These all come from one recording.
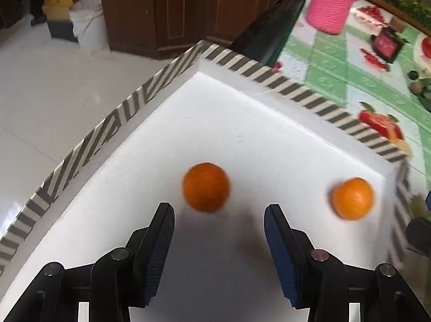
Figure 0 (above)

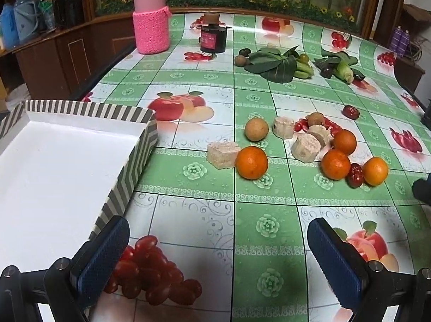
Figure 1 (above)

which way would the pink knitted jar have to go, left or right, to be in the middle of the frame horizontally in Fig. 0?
left
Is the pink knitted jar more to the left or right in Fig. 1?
left
